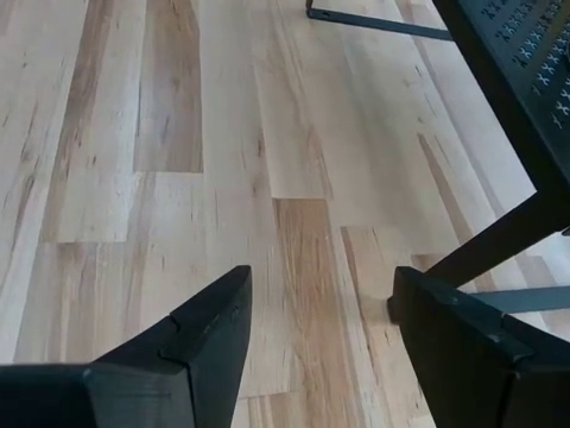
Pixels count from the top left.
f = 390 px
### What's the z-distance of pixel 568,115 from the camera?
14.0 centimeters

### What is the distance between pixel 348,57 and pixel 492,333, measured point to point?
34.5 centimeters

### How far is pixel 568,115 away from pixel 311,156?
17.0 centimeters

### Guess how far pixel 311,156 is from the lens.
28.6 centimeters

### Along the viewing direction, how far away is pixel 343,347?
21.6 centimeters

